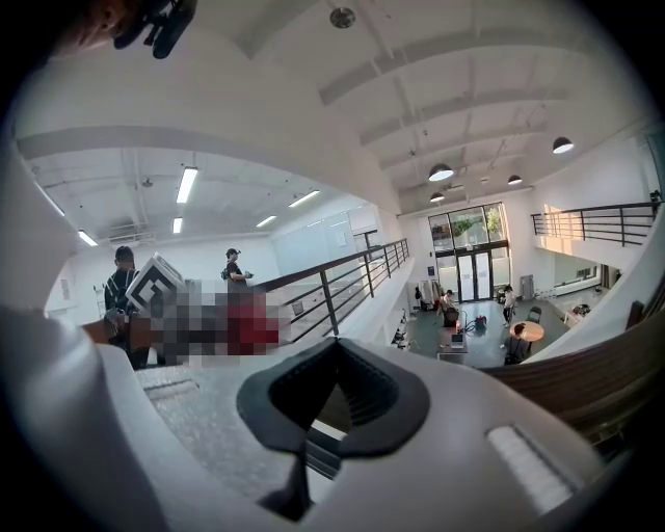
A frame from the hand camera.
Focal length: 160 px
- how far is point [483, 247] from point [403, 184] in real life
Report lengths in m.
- About 4.5 metres
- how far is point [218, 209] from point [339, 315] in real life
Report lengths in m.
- About 5.6 metres
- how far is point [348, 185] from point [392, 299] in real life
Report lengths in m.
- About 2.3 metres
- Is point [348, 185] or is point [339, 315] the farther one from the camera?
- Point [348, 185]
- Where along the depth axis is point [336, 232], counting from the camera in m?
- About 5.2 metres
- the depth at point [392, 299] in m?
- About 3.0 metres
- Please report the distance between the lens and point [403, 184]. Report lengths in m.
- About 5.9 metres
